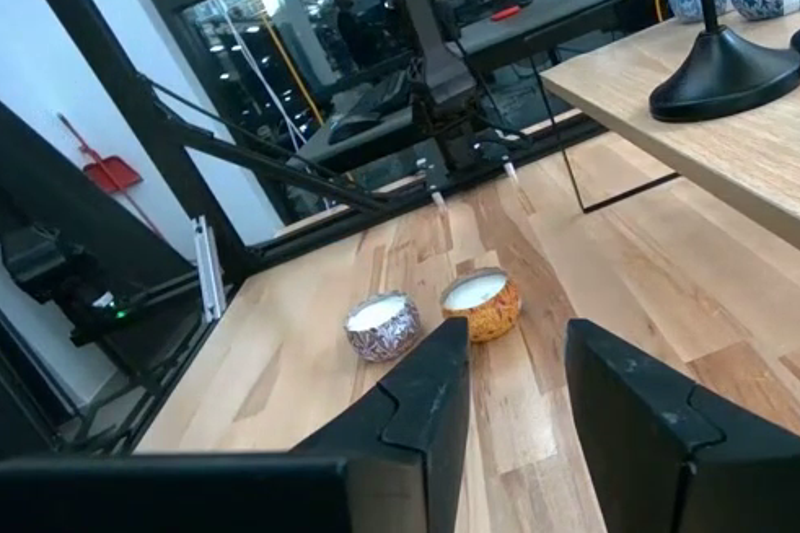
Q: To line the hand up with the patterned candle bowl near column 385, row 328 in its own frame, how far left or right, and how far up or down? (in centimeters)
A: Left 8.6 cm and down 15.5 cm
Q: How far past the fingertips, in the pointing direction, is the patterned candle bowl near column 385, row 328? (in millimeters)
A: Approximately 282 mm
